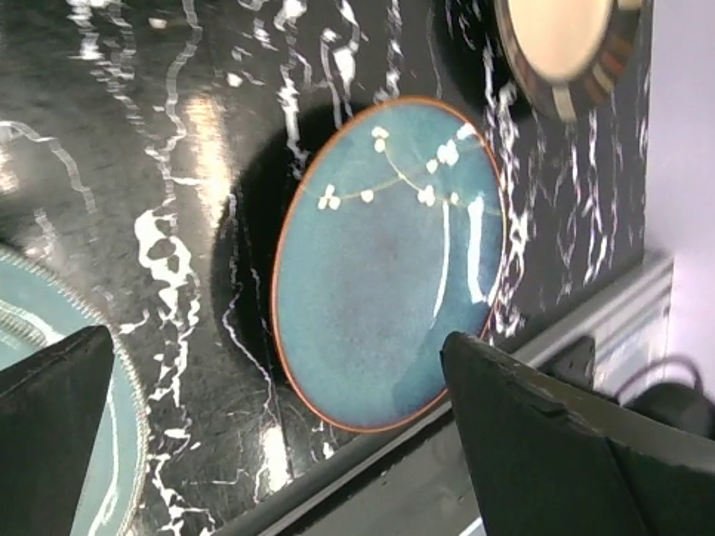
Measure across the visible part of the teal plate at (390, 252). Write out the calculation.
True size ~ 21.0 cm
Edge pixels: (363, 430), (414, 98)
Apparent size = sqrt((414 - 363)**2 + (430 - 98)**2) = 336 px
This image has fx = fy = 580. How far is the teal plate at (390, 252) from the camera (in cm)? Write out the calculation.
Depth = focal length * true size / apparent size = 580 * 21.0 / 336 = 36.2 cm
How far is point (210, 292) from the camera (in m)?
0.320
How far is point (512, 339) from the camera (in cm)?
52.4
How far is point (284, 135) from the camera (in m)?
0.331
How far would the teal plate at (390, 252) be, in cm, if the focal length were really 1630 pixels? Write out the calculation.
Depth = focal length * true size / apparent size = 1630 * 21.0 / 336 = 101.9 cm
